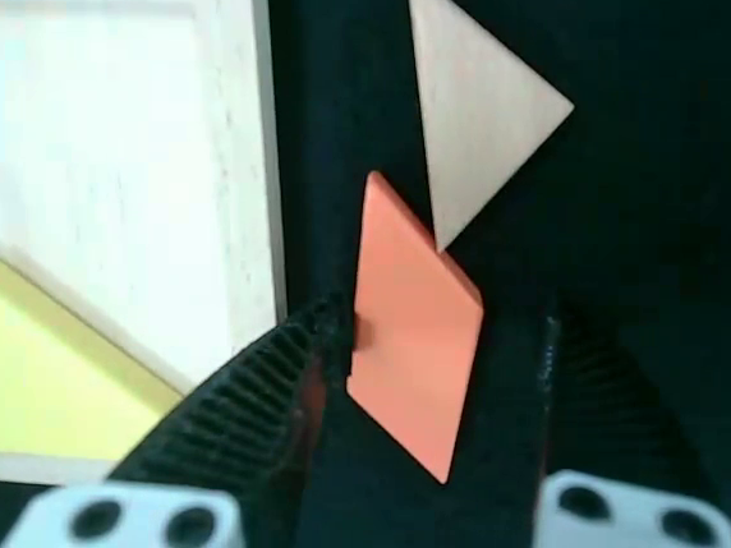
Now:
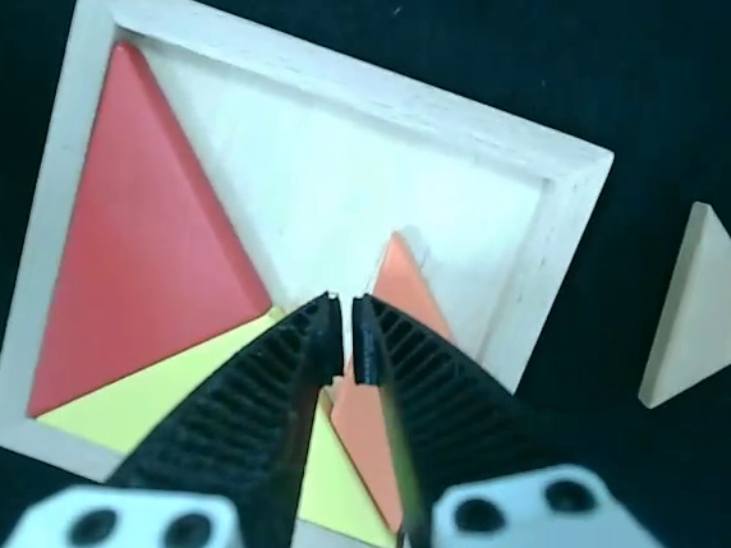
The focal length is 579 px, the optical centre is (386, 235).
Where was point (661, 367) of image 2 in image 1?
[427, 205]
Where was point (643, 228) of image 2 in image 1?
[349, 24]
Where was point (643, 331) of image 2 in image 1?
[407, 162]
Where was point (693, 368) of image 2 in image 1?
[464, 194]
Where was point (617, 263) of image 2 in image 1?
[338, 85]
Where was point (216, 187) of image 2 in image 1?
out of view
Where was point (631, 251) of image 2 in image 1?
[348, 62]
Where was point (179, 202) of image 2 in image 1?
out of view
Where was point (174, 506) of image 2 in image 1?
on the gripper
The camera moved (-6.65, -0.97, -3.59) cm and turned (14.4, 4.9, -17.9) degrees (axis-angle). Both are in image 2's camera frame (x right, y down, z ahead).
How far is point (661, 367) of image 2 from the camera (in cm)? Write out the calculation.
Match in image 1: (427, 205)
Lens distortion: small
Without the rotation = (427, 205) rotated by (-14.4, -4.9, 17.9) degrees = (363, 356)
Shift in x = 363 − 661 = -298 px
Pixels from centre = 363 − 386 = -23 px
Depth = (focal length × move right − pixels from centre × move ahead) ÷ shift = (579 × (-6.65) − (-23) × (-3.59)) ÷ (-298) = (-3850.35 − 82.57) ÷ (-298) = -3932.92 ÷ (-298) = 13.2 cm
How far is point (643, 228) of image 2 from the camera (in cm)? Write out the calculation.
Match in image 1: (349, 24)
Lens distortion: small
Without the rotation = (349, 24) rotated by (-14.4, -4.9, 17.9) degrees = (345, 167)
Shift in x = 345 − 643 = -298 px
Pixels from centre = 345 − 386 = -41 px
Depth = (focal length × move right − pixels from centre × move ahead) ÷ shift = (579 × (-6.65) − (-41) × (-3.59)) ÷ (-298) = (-3850.35 − 147.19) ÷ (-298) = -3997.54 ÷ (-298) = 13.4 cm
